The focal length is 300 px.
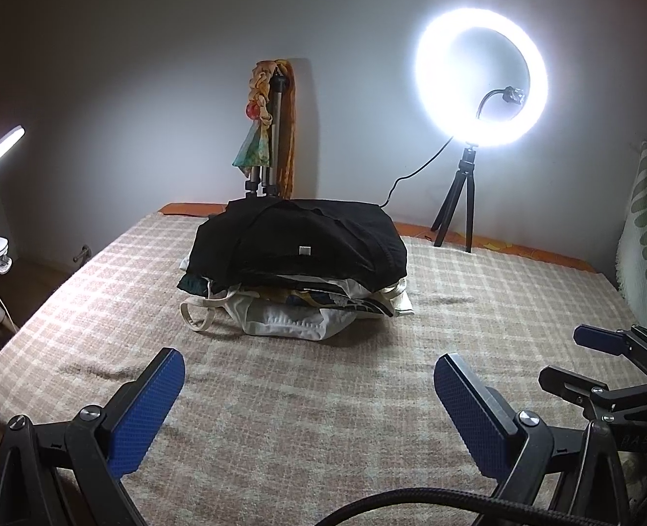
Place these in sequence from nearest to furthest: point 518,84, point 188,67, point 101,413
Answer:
point 101,413
point 518,84
point 188,67

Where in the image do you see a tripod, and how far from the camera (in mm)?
(469, 166), 501 mm

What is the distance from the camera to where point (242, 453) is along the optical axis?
0.23 metres

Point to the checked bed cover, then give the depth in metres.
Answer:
(302, 413), 0.274 metres

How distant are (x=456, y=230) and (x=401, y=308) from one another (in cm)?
38.6

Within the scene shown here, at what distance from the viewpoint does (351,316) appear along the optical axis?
35.6 cm

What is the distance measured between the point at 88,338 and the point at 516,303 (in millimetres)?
662

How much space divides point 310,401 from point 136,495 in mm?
203

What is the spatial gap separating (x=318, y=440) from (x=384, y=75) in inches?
22.79

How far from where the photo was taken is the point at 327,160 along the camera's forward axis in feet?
1.94

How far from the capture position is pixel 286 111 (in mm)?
514

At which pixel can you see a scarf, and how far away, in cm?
(253,148), 52.9 cm

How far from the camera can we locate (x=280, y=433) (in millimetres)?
253

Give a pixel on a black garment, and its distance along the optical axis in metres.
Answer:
(297,241), 0.353 metres

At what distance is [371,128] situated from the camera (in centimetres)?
54.3

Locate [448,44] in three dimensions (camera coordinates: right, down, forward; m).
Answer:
(0.220, -0.368, 0.381)

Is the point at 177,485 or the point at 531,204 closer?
the point at 177,485

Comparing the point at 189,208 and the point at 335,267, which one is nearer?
the point at 335,267

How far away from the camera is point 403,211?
63.0cm

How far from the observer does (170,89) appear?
0.52 metres

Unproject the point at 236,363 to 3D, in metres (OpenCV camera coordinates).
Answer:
(-0.097, 0.113, 0.316)
